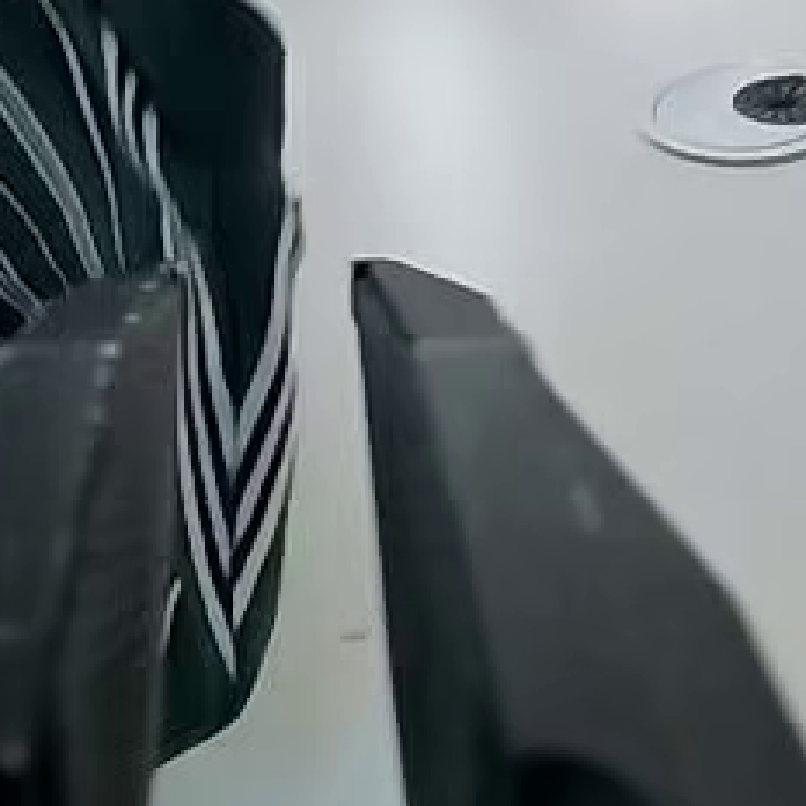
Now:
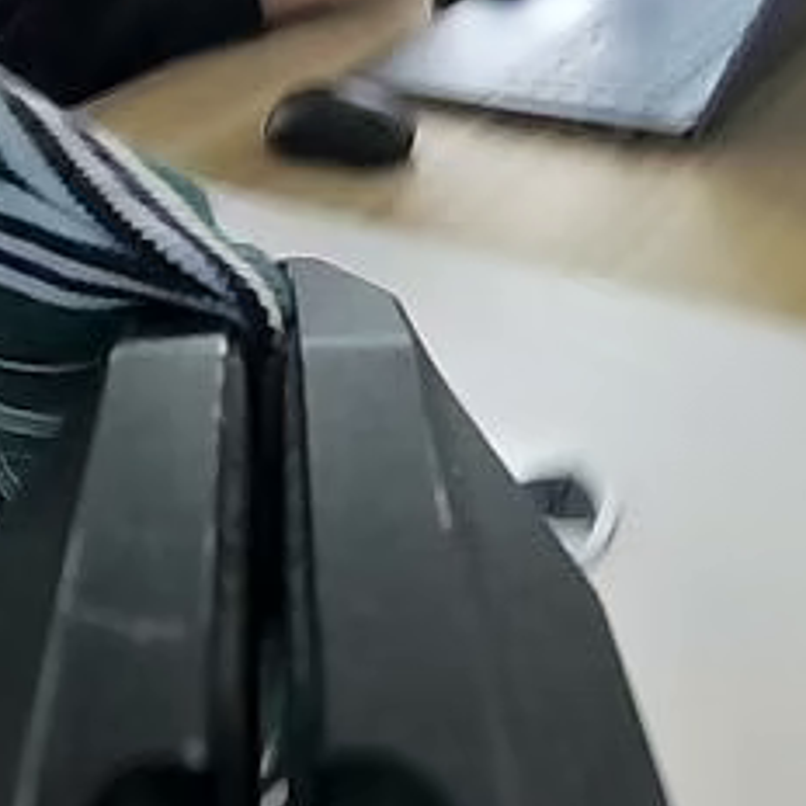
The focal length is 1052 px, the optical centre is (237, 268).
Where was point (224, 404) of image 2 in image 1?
on the gripper
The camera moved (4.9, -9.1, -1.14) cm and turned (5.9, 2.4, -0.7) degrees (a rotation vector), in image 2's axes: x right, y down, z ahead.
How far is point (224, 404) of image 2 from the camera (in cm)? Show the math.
Match in image 1: it moves with the camera, so can't triangulate
Depth by eye: about 7.3 cm
